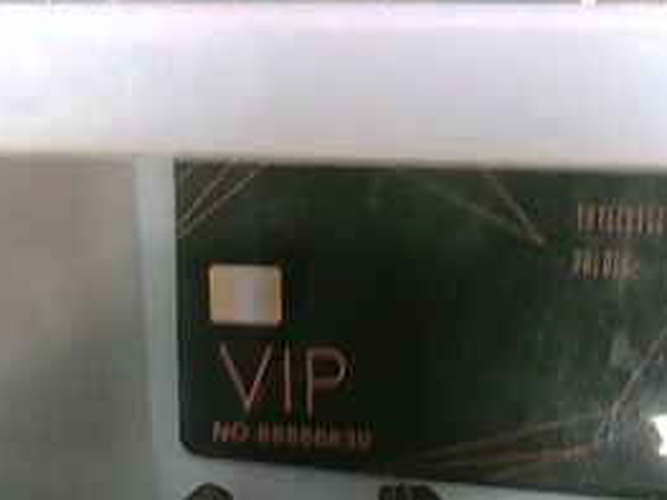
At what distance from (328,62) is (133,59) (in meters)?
0.013

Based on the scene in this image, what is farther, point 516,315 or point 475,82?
point 516,315

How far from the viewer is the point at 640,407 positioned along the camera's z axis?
0.478 ft

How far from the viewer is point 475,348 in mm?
148

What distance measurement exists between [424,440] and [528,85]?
9.7 cm

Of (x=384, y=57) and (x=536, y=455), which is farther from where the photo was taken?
(x=536, y=455)

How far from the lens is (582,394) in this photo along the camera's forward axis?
147 mm

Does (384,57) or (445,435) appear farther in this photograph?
(445,435)

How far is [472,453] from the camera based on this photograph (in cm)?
15.1

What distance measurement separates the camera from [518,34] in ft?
0.210

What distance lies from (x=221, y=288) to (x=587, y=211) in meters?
0.055

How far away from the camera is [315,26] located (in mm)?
66

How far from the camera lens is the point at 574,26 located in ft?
0.208

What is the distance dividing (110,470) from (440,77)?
3.95 inches

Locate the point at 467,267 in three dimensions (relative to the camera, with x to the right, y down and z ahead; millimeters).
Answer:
(20, 3, 146)

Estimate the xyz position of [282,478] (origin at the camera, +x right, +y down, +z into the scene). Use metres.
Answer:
(-0.008, 0.037, 0.159)

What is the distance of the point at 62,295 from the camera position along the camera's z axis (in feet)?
0.427

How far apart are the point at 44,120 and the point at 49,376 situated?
65 millimetres

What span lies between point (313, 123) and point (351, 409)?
0.303 ft

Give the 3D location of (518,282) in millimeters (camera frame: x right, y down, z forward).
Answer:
(27, 5, 145)

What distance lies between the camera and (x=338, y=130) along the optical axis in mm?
67
